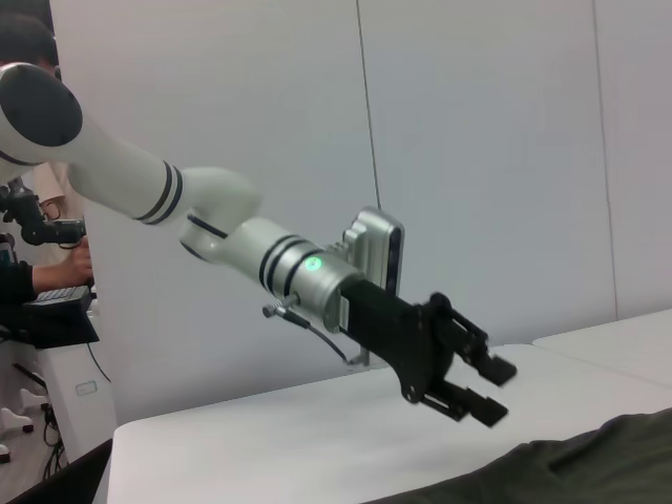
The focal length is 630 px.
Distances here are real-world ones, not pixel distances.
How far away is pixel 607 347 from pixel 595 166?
29.1 cm

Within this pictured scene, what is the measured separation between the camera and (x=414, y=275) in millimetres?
926

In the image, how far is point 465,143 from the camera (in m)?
0.934

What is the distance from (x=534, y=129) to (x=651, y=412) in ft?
1.572

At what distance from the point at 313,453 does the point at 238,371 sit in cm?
26.3

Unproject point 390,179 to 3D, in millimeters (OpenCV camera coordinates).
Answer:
(68, -108, 906)

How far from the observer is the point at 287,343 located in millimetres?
882

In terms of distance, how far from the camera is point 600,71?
3.238 ft

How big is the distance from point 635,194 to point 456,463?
2.111ft

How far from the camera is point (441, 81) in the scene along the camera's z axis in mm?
916

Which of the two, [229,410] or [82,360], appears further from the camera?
[82,360]

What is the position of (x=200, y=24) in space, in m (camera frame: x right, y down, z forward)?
(-0.181, -0.293, 0.817)

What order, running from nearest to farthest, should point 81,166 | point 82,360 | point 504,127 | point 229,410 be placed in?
point 81,166 → point 229,410 → point 504,127 → point 82,360

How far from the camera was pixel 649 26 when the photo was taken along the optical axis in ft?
3.290

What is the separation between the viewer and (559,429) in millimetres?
615

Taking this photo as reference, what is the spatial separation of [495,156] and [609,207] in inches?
8.47

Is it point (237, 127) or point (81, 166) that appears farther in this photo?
point (237, 127)

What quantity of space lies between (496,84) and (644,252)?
14.55 inches

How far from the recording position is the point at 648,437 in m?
0.563

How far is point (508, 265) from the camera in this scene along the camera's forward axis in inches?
38.12

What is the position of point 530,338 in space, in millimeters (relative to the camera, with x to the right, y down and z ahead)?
(291, 130, 987)

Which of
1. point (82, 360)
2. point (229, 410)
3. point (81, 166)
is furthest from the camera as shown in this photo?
point (82, 360)

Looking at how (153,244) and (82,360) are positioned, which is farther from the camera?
(82,360)
